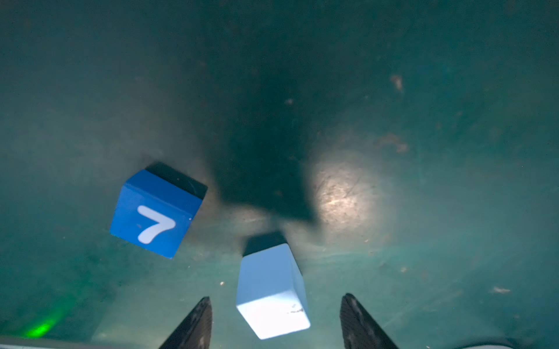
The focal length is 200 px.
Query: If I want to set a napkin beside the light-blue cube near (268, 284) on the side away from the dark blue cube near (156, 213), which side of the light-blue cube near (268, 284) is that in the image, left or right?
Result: Right
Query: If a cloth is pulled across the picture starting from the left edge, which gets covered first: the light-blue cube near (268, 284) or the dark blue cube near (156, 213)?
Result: The dark blue cube
